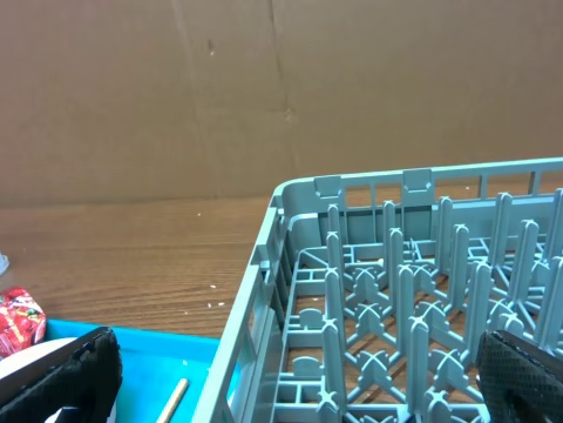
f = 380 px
Scanning the image from right to left, would you reach the red wrapper after or before the gripper?
after
To approach the red wrapper from its side facing toward the gripper, should you come in from the right or left, in the camera's view?
right
Which side of the teal tray at (165,357) do I nudge, left or right, so it ends up closer to the middle of the image?
left
